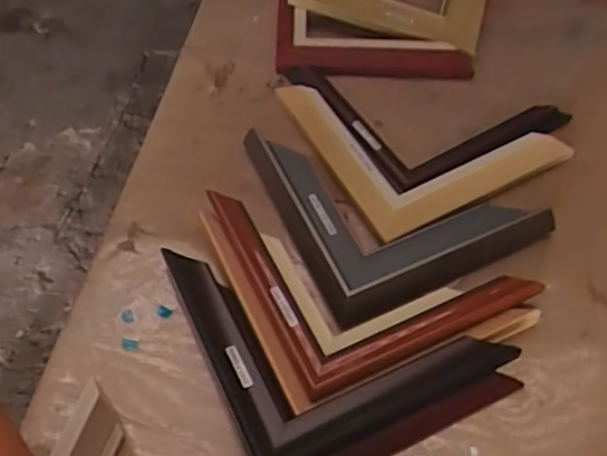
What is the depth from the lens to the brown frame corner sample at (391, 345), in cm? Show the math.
Edges: (201, 222), (539, 316)
Real size across the view ≈ 28.3 cm
Apparent size = √((539 - 201)² + (316 - 222)²) = 351 px
Focal length ≈ 650 px
Distance = focal length × real size / apparent size = 650 × 28.3 / 351 = 52.4 cm
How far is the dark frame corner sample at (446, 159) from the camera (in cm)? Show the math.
Edges: (280, 72), (570, 119)
Real size across the view ≈ 26.9 cm
Apparent size = √((570 - 280)² + (119 - 72)²) = 294 px
Distance = focal length × real size / apparent size = 650 × 26.9 / 294 = 59.5 cm
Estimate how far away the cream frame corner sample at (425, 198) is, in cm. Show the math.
Edges: (276, 94), (574, 153)
Real size across the view ≈ 28.3 cm
Apparent size = √((574 - 276)² + (153 - 94)²) = 304 px
Distance = focal length × real size / apparent size = 650 × 28.3 / 304 = 60.5 cm
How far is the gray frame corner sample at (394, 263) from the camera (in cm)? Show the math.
Edges: (244, 144), (554, 229)
Real size across the view ≈ 28.1 cm
Apparent size = √((554 - 244)² + (229 - 144)²) = 321 px
Distance = focal length × real size / apparent size = 650 × 28.1 / 321 = 56.9 cm
